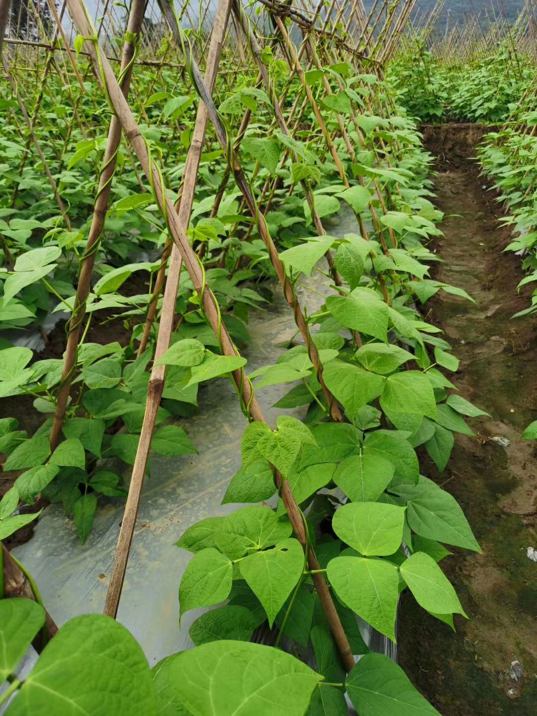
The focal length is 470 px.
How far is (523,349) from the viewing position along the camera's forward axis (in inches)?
108

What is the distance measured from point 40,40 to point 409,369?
5.50 meters

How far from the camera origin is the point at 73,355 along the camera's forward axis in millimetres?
1264

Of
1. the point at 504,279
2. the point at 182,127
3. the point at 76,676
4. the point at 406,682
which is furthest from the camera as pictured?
the point at 182,127

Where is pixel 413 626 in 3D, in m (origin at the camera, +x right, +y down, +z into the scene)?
(0.46, 0.85, 1.50)

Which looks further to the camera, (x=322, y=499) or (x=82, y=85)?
(x=82, y=85)

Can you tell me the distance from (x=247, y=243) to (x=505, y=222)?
3175mm

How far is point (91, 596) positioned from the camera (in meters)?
1.28

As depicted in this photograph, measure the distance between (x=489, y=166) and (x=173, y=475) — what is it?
17.2 ft

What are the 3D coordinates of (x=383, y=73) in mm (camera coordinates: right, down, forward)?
(1284, -3190, 5281)

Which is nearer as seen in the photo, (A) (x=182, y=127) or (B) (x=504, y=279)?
(B) (x=504, y=279)

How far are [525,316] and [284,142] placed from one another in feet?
7.84

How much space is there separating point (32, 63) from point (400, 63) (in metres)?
7.25

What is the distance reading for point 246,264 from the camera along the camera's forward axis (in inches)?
108

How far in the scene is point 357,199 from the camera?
5.40 feet

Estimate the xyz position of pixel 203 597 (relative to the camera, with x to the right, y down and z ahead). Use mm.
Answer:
(-116, 426, 837)

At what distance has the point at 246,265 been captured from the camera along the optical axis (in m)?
2.75

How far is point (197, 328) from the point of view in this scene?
6.32 feet

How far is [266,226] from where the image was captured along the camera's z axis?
3.67 feet

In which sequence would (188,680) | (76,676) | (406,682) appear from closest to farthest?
(76,676) < (188,680) < (406,682)

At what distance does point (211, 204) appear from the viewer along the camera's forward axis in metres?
1.86

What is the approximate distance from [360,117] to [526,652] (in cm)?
221

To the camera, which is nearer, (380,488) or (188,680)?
(188,680)
